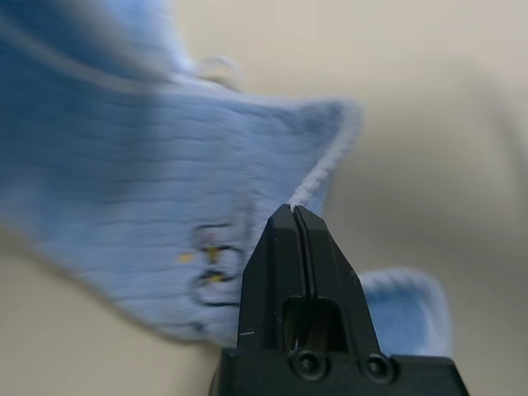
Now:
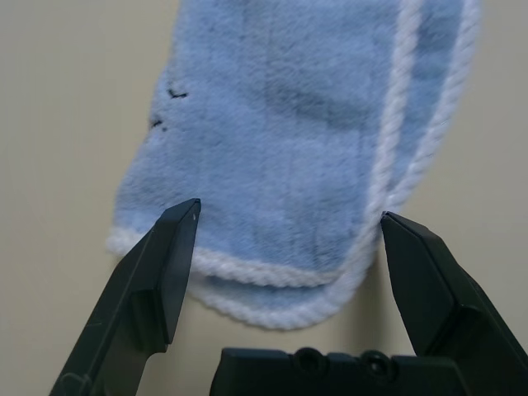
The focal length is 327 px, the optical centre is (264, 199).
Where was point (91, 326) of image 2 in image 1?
on the gripper
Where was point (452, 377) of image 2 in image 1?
on the gripper
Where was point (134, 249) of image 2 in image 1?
on the gripper
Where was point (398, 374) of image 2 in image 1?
on the gripper
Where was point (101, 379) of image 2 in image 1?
on the gripper
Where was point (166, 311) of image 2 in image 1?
on the gripper
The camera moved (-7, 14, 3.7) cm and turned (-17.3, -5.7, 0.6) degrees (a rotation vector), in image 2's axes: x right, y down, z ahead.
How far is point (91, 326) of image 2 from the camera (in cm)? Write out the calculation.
Same point in image 1: it moves with the camera, so can't triangulate
Depth by eye ≈ 6.7 cm
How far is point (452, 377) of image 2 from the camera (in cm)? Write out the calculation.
Same point in image 1: it moves with the camera, so can't triangulate
Depth by eye ≈ 5.9 cm
